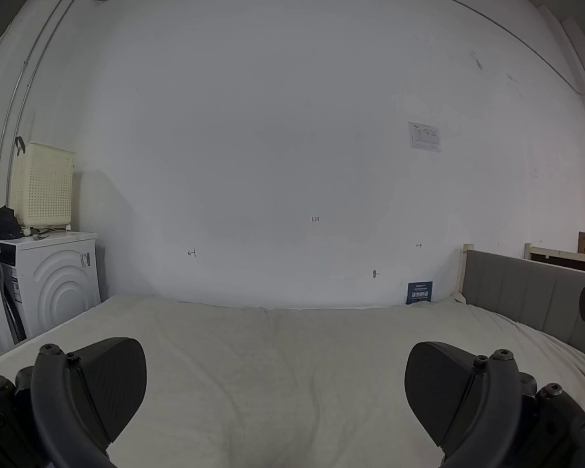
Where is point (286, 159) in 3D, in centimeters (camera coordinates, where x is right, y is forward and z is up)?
(-2.8, 113.7, 38.0)

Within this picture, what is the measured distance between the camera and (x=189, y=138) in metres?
1.105

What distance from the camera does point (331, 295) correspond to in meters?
1.190

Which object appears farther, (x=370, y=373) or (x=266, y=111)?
(x=266, y=111)

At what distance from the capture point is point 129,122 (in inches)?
42.36

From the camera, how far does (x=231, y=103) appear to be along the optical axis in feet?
3.609

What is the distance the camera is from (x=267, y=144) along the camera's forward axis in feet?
3.699

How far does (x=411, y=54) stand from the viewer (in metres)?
1.112

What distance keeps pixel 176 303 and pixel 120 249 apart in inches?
20.49

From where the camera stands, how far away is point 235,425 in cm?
38.6

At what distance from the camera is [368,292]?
1200mm

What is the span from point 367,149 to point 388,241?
0.509m

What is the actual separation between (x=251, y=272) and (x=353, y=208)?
61.8cm

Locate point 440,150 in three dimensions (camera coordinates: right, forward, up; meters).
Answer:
(0.908, 1.172, 0.495)

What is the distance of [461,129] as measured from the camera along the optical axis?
1.167m

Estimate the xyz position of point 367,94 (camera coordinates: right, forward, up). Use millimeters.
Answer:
(441, 1128, 791)

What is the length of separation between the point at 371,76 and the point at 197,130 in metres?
1.056

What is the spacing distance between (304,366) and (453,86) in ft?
6.059

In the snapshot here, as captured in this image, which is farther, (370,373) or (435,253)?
(435,253)

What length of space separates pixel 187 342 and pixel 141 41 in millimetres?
1896
